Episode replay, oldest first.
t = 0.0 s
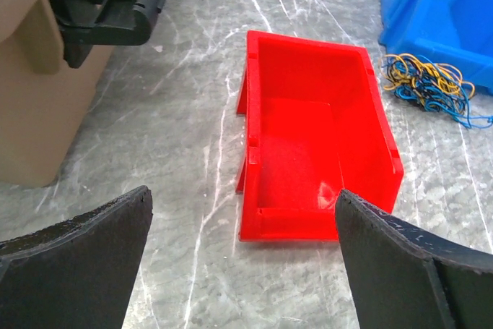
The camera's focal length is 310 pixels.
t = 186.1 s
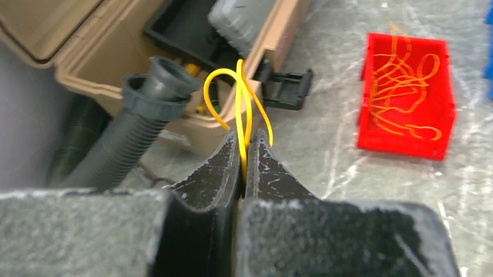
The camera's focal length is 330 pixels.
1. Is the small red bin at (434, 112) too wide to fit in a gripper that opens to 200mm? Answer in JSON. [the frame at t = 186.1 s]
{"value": false}
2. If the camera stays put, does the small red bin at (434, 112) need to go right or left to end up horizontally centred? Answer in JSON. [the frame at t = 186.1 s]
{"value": "left"}
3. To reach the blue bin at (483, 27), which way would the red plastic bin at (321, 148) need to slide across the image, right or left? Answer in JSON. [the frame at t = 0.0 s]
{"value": "right"}
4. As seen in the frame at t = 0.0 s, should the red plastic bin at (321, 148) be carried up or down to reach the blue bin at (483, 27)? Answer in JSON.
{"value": "up"}
